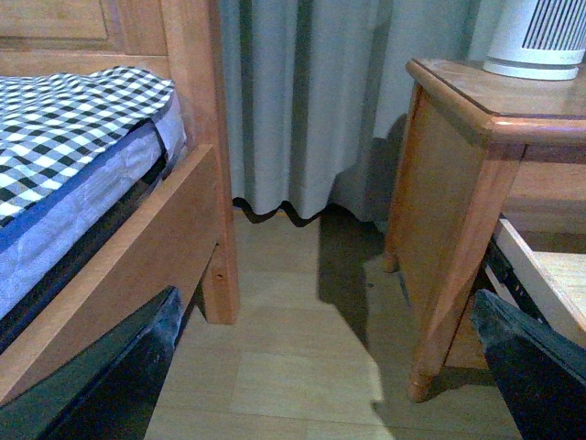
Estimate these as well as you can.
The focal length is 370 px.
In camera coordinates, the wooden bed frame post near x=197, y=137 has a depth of 0.522 metres.
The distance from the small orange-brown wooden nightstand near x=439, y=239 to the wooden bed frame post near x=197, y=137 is 0.372 metres.
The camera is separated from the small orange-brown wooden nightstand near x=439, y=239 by 0.513 metres.
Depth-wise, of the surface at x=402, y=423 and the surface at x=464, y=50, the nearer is the surface at x=402, y=423.
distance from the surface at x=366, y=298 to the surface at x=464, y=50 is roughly 0.597 metres
